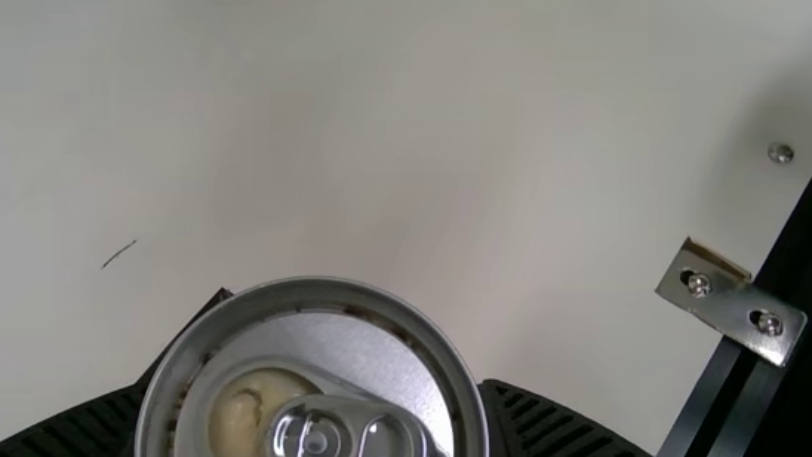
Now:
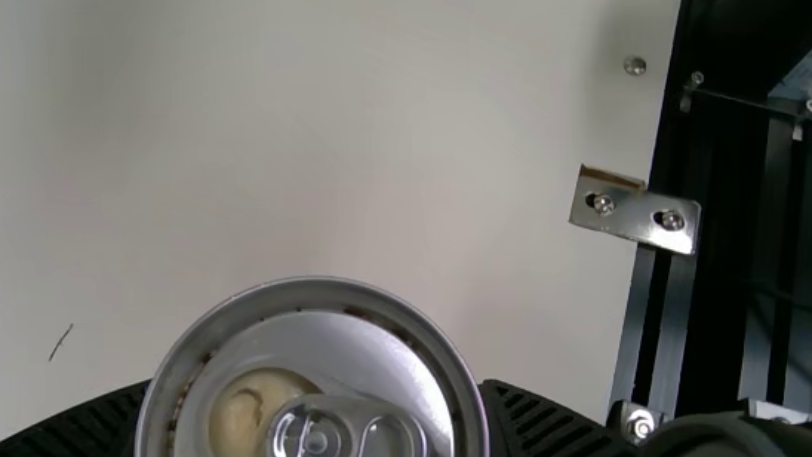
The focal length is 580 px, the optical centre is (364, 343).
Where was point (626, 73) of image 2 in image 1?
[768, 159]
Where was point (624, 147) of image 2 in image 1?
[742, 234]
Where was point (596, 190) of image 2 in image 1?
[695, 268]
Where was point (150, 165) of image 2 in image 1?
[255, 115]
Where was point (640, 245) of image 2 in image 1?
[726, 339]
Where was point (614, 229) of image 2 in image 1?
[702, 313]
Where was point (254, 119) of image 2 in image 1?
[367, 99]
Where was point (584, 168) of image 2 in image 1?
[689, 242]
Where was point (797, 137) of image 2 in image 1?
out of view
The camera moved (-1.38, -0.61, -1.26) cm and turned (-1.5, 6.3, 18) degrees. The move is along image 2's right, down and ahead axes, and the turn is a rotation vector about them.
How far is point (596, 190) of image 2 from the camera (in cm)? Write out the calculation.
Same point in image 1: (695, 268)
Lens distortion: small
Without the rotation = (695, 268) rotated by (1.5, -6.3, -18) degrees = (579, 172)
Disparity in y = 172 - 190 = -18 px
Pixels from centre = 172 - 343 = -171 px
Depth = (focal length · move down - pixels from centre · move ahead) / disparity = (580 · (-0.61) - (-171) · (-1.26)) / (-18) = (-353.8 - 215.46) / (-18) = -569.26 / (-18) = 31.6 cm
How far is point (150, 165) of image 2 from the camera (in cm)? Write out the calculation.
Same point in image 1: (255, 115)
Lens distortion: small
Without the rotation = (255, 115) rotated by (1.5, -6.3, -18) degrees = (115, 147)
Disparity in x = 115 - 150 = -35 px
Pixels from centre = 115 - 364 = -249 px
Depth = (focal length · move right - pixels from centre · move ahead) / disparity = (580 · (-1.38) - (-249) · (-1.26)) / (-35) = (-800.4 - 313.74) / (-35) = -1114.14 / (-35) = 31.8 cm
